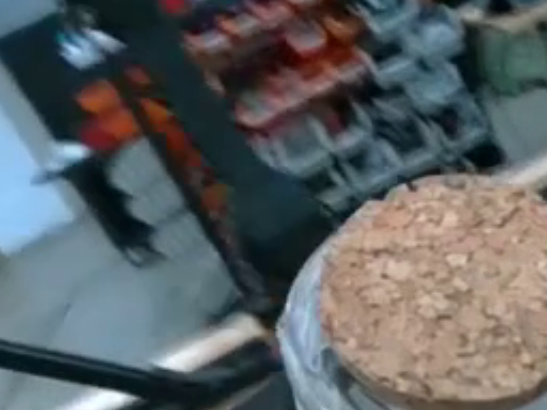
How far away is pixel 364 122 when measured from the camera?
7.519 feet

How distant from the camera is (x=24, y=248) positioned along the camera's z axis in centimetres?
522.9

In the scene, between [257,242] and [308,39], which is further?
[308,39]

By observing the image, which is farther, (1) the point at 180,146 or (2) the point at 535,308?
(1) the point at 180,146

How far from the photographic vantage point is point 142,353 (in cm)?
310.0

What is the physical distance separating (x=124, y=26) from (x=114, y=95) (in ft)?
7.477

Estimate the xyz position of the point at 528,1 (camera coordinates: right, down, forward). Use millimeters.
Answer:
(807, -643, 2149)

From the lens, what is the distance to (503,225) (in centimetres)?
7.7

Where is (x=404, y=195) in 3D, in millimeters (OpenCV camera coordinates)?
(16, -1, 83)

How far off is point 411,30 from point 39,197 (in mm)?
3441

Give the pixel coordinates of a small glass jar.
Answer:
(458, 406)

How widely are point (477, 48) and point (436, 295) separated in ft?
7.732

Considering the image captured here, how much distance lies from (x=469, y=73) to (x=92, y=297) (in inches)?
107.47

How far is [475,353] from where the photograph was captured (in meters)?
0.066

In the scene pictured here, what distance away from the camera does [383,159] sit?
2.289m

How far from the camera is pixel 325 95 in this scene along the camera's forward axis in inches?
90.61

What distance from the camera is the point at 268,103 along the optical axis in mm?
2359

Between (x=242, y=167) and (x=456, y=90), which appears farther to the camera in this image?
(x=456, y=90)
